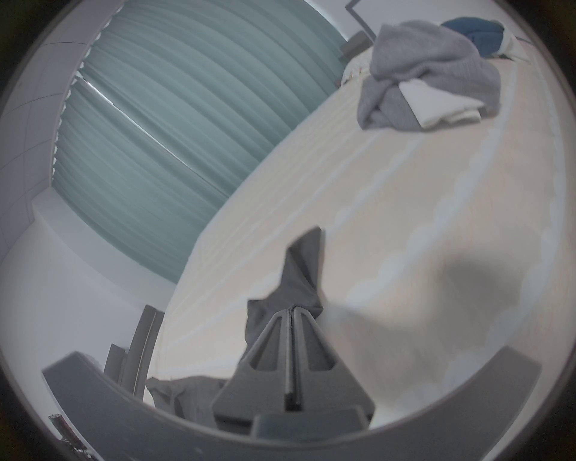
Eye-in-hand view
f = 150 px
The spot at pixel (x=275, y=194) appears at a camera distance of 337 mm.
The picture puts the spot at pixel (x=204, y=257) at a depth of 545 mm.
Relative to the camera, the spot at pixel (x=251, y=302) sits at a depth of 153 mm.
Straight-line distance, the spot at pixel (x=275, y=194) to the spot at pixel (x=204, y=257): 400 mm.
